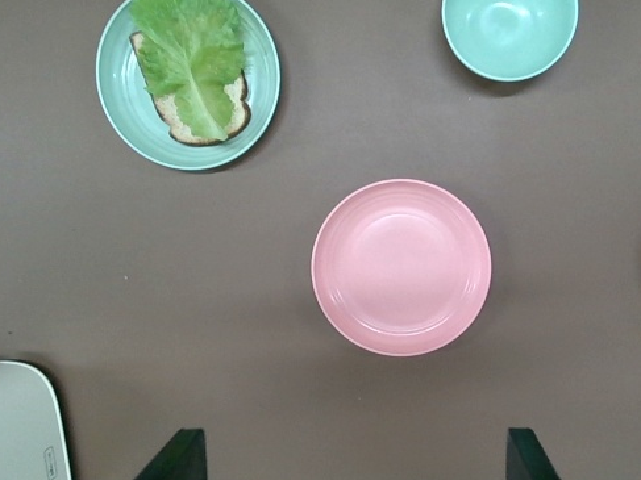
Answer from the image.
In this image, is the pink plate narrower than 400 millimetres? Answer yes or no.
yes

